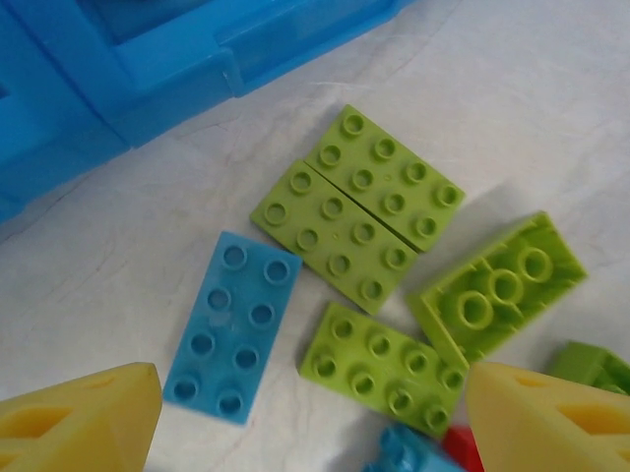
Operator: What does the green brick seen at column 366, row 361 measure lengthwise, in centimetres? Roughly is fine. Number only.
Robot: 6
Operator: How much length does the blue brick seen at column 221, row 356 have, in centimetres? Roughly is fine. Number only.
Robot: 6
Operator: Looking at the blue brick seen at column 221, row 356, how wide is it, in centimetres? Roughly is fine. Number only.
Robot: 3
Operator: What depth does the camera see the green brick seen at column 366, row 361 at, in centimetres? Roughly is fine. Number only.
Robot: 15
Operator: Is the green brick seen at column 366, row 361's width under 6.7cm? Yes or no?
Robot: Yes.
